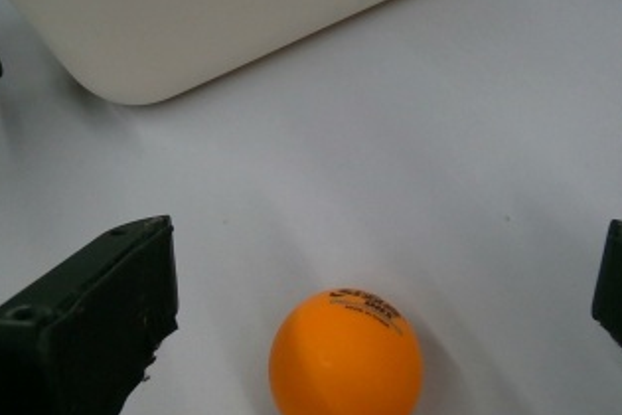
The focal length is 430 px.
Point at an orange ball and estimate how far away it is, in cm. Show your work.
Position in the image: (348, 362)
Opposite edges: (269, 361), (421, 361)
Size in pixels = 421 - 269 = 152 px
Actual size ≈ 3.8 cm
Distance from the camera = focal length · actual size / size in pixels = 430 · 3.8 / 152 = 10.8 cm
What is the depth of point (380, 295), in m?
0.144
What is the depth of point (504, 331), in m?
0.134
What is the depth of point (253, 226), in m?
0.164
